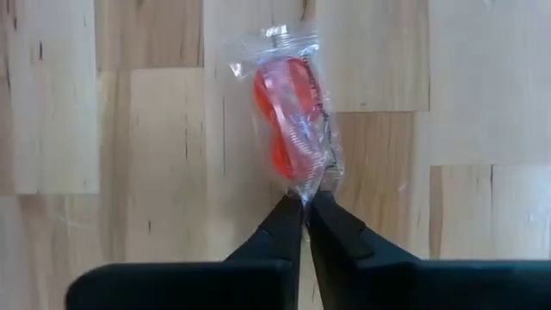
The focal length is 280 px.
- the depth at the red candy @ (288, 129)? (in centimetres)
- approx. 10.0 cm
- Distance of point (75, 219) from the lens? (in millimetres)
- approx. 112 mm
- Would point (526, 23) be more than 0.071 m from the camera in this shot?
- yes
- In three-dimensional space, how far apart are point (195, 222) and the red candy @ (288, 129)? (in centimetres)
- approx. 5.3 cm
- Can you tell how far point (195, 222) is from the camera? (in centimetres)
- approx. 11.1 cm
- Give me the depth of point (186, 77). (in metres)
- approx. 0.109 m
